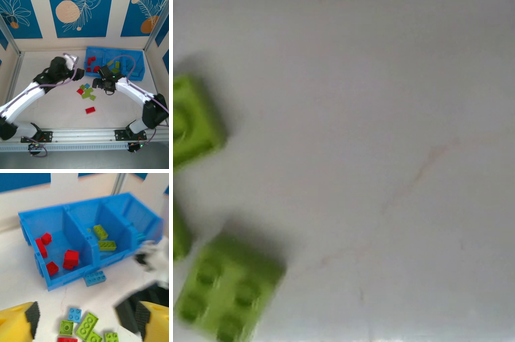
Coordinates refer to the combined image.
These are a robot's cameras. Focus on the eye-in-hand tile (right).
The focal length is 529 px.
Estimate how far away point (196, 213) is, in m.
0.215
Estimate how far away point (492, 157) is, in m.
0.189
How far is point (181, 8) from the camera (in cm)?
20.9
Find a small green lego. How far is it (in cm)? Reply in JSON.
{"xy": [228, 291], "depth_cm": 19.5}
